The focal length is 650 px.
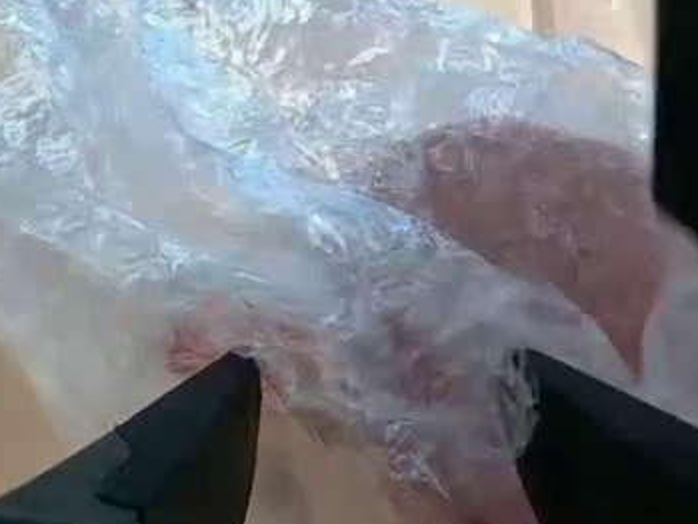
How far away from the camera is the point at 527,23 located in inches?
10.47

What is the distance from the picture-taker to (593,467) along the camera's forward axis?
0.078 metres

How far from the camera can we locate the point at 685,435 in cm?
7.4

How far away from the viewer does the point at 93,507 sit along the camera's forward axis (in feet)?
0.182

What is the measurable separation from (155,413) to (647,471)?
0.056 meters

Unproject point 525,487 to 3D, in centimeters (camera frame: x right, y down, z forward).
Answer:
(2.6, 3.4, 9.7)

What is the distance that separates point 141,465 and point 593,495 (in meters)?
0.053

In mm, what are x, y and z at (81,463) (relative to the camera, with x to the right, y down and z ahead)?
(-27, 21, 65)

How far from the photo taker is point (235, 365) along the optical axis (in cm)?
9.6

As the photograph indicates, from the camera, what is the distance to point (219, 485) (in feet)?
0.259

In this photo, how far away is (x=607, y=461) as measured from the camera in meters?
0.075

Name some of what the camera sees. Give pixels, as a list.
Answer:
- reddish mug (545, 227)

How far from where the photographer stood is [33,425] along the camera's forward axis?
0.525 feet
